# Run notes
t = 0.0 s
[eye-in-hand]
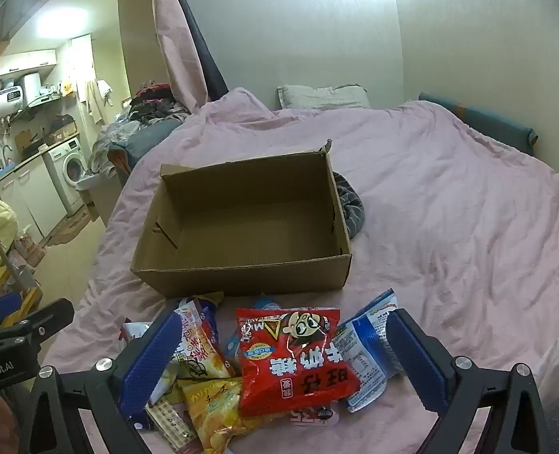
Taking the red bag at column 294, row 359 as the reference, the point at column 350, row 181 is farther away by 15.2 in.
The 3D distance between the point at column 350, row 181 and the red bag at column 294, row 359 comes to 18.5 in.
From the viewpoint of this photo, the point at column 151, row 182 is 23.3 in away.
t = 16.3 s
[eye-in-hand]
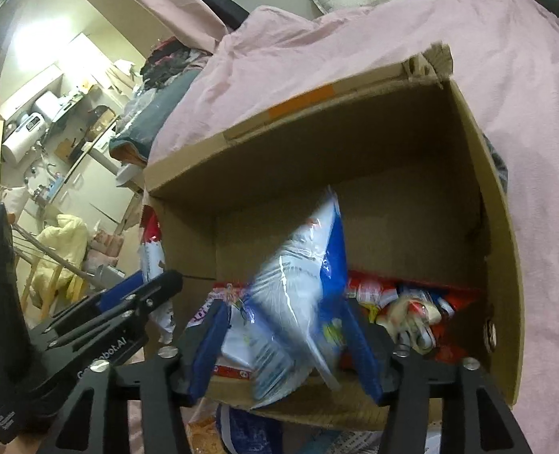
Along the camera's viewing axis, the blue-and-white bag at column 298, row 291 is 4.5 in out.
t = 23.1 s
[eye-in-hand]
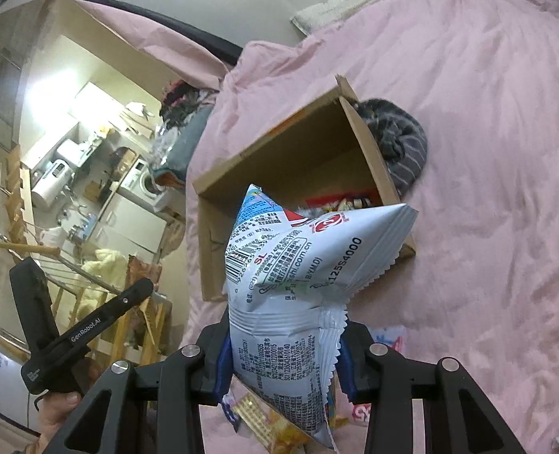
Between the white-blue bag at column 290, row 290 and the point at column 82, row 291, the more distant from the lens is the point at column 82, row 291.
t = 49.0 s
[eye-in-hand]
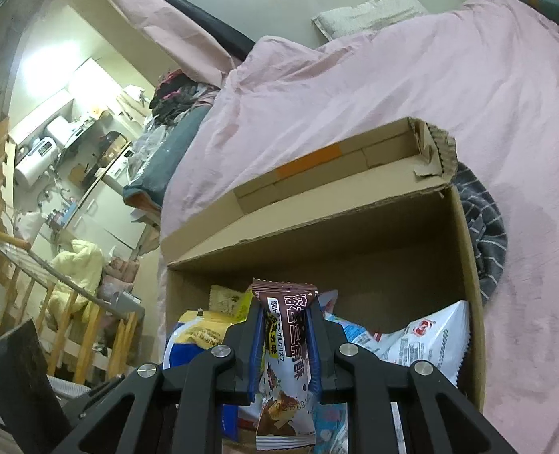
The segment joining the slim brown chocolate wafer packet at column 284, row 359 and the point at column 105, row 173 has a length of 112.7 in.
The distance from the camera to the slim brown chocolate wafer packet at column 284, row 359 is 3.8 in.
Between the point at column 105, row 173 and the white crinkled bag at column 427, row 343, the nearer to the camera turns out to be the white crinkled bag at column 427, row 343.
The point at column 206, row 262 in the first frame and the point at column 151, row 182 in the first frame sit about 13.7 in from each other.
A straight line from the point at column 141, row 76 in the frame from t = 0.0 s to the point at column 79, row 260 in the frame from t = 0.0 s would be 53.2 in long.
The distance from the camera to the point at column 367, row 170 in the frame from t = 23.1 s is 12.5 in.
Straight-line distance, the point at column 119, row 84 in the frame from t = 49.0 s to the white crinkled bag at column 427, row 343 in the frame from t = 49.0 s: 134.8 in.
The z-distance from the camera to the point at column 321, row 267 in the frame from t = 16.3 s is 4.8 in.
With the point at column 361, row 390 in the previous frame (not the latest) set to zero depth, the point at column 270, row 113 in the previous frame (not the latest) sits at 26.5 in.
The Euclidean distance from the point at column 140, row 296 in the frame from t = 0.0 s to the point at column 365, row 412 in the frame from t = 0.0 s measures 14.0 in.
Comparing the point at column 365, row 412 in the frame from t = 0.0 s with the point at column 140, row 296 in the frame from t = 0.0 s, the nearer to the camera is the point at column 365, row 412 in the frame from t = 0.0 s.
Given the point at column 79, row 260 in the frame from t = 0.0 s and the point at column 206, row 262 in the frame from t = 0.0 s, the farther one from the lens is the point at column 79, row 260 in the frame from t = 0.0 s.
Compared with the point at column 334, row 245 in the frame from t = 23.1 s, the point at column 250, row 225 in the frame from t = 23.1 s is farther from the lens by 0.9 in.
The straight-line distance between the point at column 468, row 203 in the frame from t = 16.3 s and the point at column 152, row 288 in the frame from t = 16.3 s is 8.8 in.
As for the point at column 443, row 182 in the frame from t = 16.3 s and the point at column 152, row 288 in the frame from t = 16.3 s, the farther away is the point at column 443, row 182 in the frame from t = 16.3 s.
